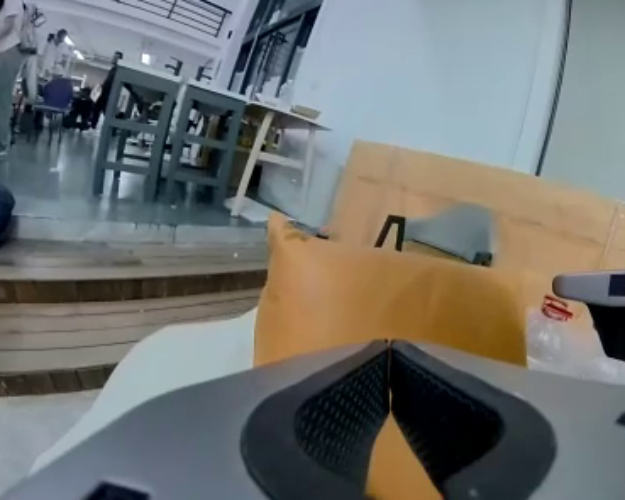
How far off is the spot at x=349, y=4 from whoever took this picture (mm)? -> 1813 mm from the camera.
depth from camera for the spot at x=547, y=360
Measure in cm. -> About 64.7 cm from the camera.
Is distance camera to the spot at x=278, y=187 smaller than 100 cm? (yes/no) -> No
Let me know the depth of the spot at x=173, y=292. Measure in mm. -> Somewhere near 1080 mm.
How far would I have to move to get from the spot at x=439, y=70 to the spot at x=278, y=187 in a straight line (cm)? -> Somewhere around 159.2 cm.
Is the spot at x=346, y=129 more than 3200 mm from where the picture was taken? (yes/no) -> No
